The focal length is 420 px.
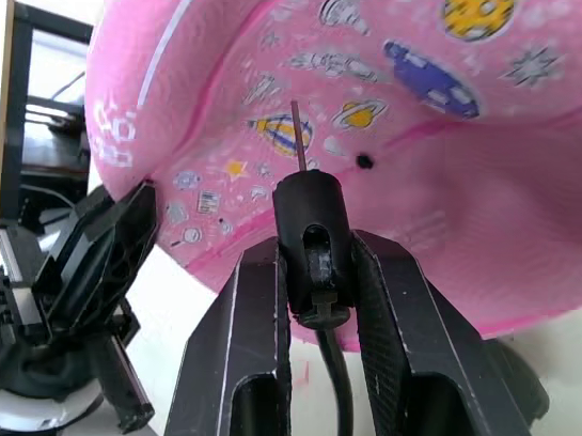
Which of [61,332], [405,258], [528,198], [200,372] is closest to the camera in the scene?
[200,372]

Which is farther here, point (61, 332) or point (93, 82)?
point (61, 332)

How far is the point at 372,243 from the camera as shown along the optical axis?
0.295 feet

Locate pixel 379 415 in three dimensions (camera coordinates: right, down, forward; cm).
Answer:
(1.5, 3.3, 7.0)

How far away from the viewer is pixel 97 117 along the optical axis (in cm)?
10.1

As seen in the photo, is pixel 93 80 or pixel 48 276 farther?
pixel 48 276

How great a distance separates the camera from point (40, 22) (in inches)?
41.32

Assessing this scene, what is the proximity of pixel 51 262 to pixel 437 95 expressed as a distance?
5.95 inches

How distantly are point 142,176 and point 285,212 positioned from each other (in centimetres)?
6.4

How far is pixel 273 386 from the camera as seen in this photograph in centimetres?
5.9

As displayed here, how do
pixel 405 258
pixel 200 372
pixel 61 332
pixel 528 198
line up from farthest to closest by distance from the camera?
1. pixel 61 332
2. pixel 528 198
3. pixel 405 258
4. pixel 200 372

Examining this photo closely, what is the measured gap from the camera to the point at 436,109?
121 millimetres

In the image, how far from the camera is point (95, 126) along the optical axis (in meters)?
0.104

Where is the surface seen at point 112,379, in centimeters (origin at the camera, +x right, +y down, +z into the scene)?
(-7.3, 6.6, 16.5)

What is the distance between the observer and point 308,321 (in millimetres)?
92

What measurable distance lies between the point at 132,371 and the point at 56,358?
0.103 ft

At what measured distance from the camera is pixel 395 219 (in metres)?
0.142

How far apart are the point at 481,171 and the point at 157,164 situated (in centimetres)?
9.9

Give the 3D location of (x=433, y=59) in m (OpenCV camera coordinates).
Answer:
(0.034, -0.038, 0.100)

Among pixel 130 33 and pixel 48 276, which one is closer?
pixel 130 33

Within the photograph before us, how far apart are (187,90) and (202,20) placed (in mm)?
21

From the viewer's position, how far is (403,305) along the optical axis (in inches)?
2.68

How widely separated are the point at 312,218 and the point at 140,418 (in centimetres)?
12.7
